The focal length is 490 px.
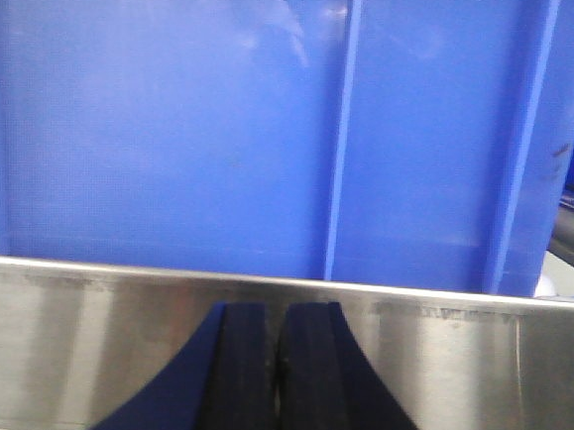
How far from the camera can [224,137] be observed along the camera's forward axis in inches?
7.83

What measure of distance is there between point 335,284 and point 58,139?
0.131 metres

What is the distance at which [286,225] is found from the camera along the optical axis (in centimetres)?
21.5

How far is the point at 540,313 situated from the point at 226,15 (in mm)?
174

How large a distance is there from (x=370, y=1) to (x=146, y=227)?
0.129 m

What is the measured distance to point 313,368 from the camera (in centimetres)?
8.5

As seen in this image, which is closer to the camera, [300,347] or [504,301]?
[300,347]

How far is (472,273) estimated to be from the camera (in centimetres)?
22.1

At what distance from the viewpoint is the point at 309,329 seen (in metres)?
0.096

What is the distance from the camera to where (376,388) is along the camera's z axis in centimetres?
8.0

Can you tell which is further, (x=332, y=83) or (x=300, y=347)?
(x=332, y=83)

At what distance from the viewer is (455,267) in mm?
221

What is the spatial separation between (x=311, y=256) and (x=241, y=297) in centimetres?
3.6

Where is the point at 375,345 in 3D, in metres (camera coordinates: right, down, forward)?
(0.037, 0.055, 0.210)

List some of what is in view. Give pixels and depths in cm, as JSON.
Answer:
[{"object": "blue bin", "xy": [261, 127], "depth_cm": 19.8}, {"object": "steel rail", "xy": [82, 344], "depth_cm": 20.5}]

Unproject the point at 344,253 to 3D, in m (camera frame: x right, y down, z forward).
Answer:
(0.025, 0.017, 0.218)

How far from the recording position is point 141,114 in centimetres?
19.5

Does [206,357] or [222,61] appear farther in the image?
[222,61]
